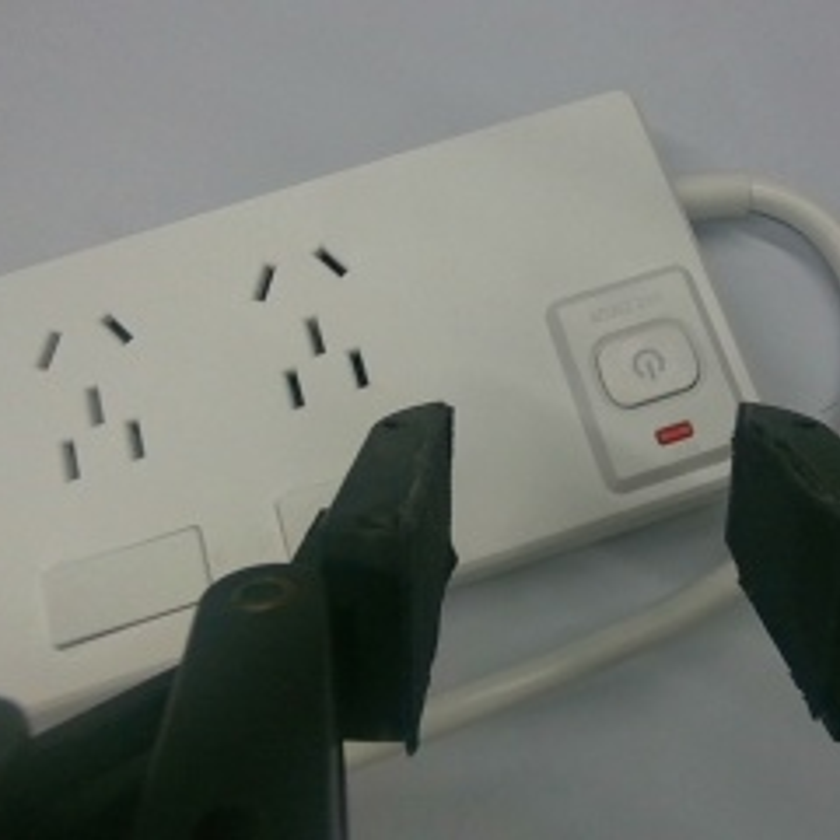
Is the power button seen at (645, 355)'s center x pixel coordinate greater than the power strip's?
[1] no
[2] yes
2
Which way does the power button seen at (645, 355) slide in the picture if it's pulled away from the power strip, left or right?
[1] left
[2] right
2
